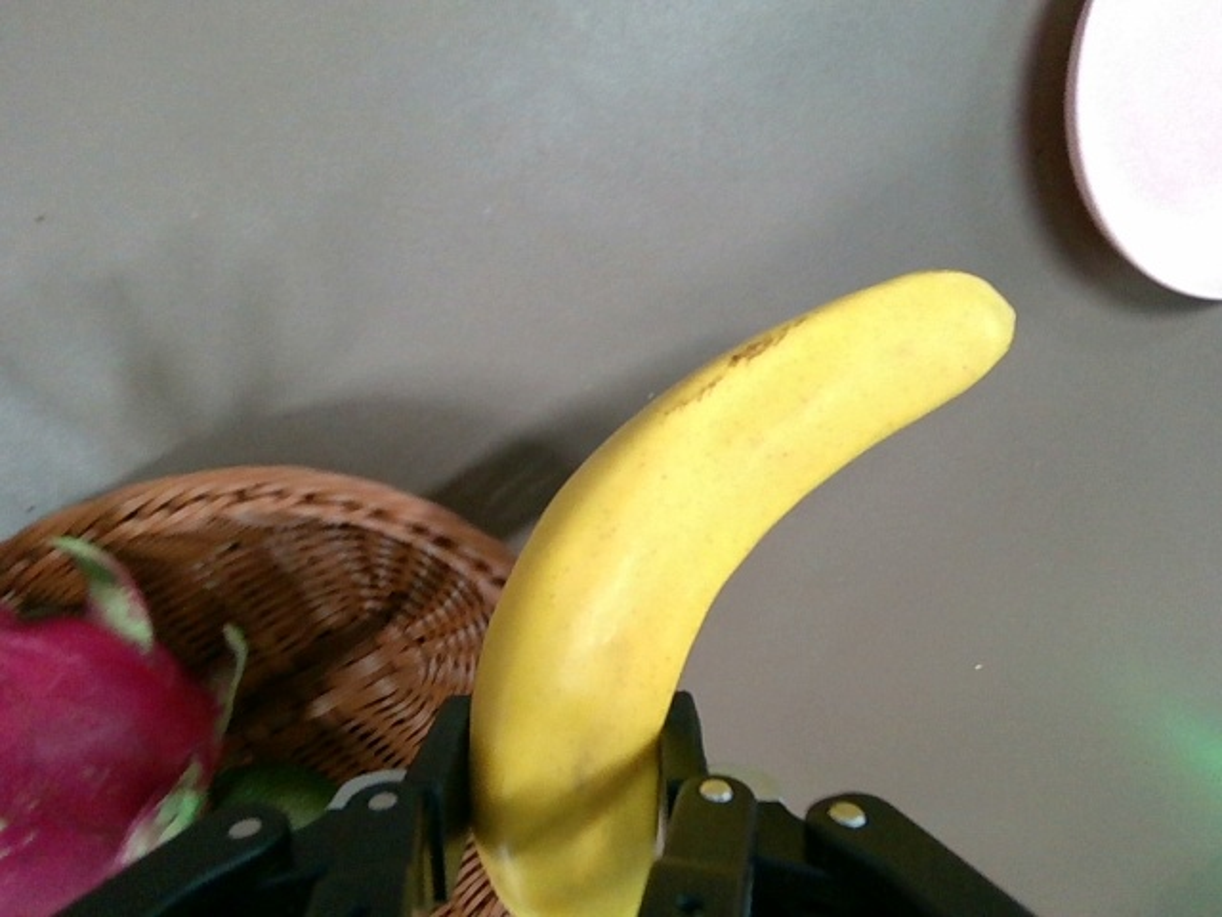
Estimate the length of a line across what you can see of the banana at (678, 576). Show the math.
Physical size: about 13.8 cm
Edges: (487, 867), (869, 289)
Size in the image = sqrt((869 - 487)^2 + (867 - 289)^2) = 693 px
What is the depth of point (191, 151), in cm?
27.4
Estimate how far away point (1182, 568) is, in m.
0.410
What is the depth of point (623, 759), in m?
0.128
